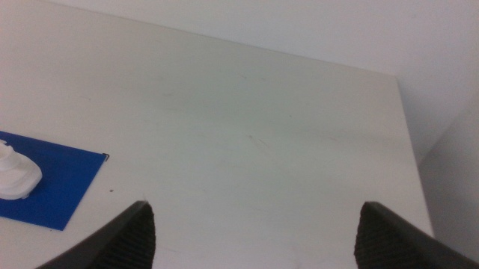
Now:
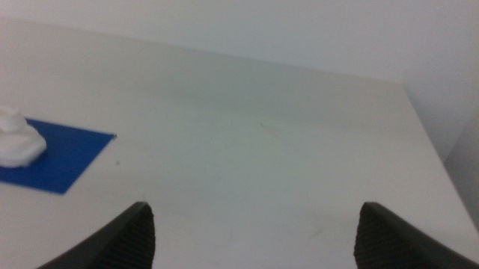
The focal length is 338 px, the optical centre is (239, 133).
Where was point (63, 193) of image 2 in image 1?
[62, 228]
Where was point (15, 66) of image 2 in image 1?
[1, 66]
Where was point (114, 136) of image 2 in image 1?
[107, 156]
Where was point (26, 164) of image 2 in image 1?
[25, 196]
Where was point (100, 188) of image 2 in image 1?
[96, 222]
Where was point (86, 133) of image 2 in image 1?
[79, 154]
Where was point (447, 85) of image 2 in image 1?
[441, 78]
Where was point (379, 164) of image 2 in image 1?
[360, 181]
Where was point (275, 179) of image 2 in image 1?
[260, 204]
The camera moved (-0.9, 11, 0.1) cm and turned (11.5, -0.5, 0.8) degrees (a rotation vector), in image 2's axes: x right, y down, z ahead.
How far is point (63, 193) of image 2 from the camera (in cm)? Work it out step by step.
Same point in image 1: (62, 228)
Lens distortion: small
Corrected for the turn = (62, 228) rotated by (-11.5, 0.5, -0.8) degrees = (53, 309)
Disparity in y = 309 − 193 = 116 px
Pixels from centre = 309 − 133 = 176 px
Depth = (focal length × move down − pixels from centre × move ahead) ÷ disparity = (338 × 11 − 176 × 0.1) ÷ 116 = (3718 − 17.6) ÷ 116 = 3700.4 ÷ 116 = 31.9 cm
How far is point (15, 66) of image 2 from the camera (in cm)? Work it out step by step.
Same point in image 1: (1, 66)
Lens distortion: small
Corrected for the turn = (1, 66) rotated by (-11.5, 0.5, -0.8) degrees = (9, 138)
Disparity in y = 138 − 66 = 72 px
Pixels from centre = 138 − 133 = 5 px
Depth = (focal length × move down − pixels from centre × move ahead) ÷ disparity = (338 × 11 − 5 × 0.1) ÷ 72 = (3718 − 0.5) ÷ 72 = 3717.5 ÷ 72 = 51.6 cm
